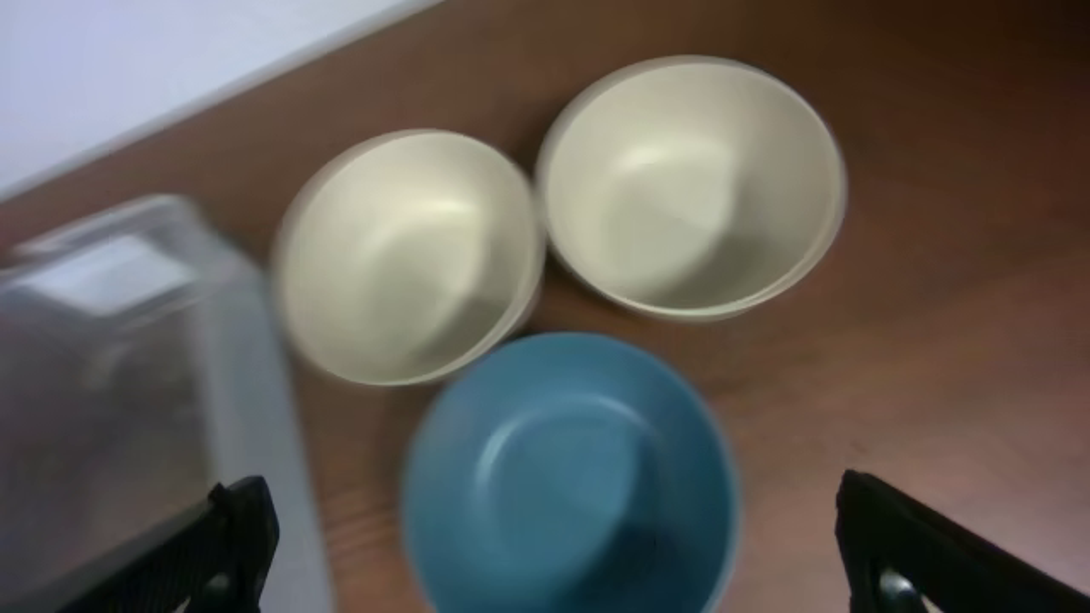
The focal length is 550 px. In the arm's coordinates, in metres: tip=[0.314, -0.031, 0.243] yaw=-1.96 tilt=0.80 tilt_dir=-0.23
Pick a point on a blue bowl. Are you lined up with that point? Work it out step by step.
Blue bowl: at (569, 486)
Going straight down, the gripper lands at: (612, 510)
Gap right in the image ≈ -0.026 m
Gap up in the image ≈ 0.014 m
Image right, in the arm's axes = (cos(yaw), sin(yaw)) = (cos(-1.96), sin(-1.96)) = (-0.379, -0.925)
Image up, in the arm's axes = (-sin(yaw), cos(yaw)) = (0.925, -0.379)
Move = gap right · image right + gap up · image up = -0.026 · (-0.379, -0.925) + 0.014 · (0.925, -0.379) = (0.023, 0.019) m
Goal = tip + move = (0.314, -0.031) + (0.023, 0.019) = (0.337, -0.012) m
Length of the move = √(0.023² + 0.019²) = 0.030 m
Lined up (within 0.02 m)? 0.030 ≥ 0.02, so no
